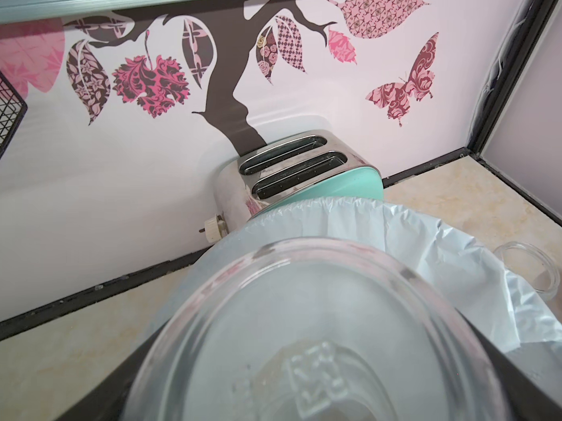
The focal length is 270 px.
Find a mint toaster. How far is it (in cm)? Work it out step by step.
Location: (299, 175)
Edge pixels: (215, 197), (364, 160)
Size in the image = √((364 - 215)² + (197 - 160)²) = 154 px
Physical size ≈ 23.8 cm
Distance from the camera = focal length · physical size / size in the image = 270 · 23.8 / 154 = 41.7 cm
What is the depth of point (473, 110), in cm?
72.0
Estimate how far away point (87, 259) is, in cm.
44.6
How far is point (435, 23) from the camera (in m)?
0.502
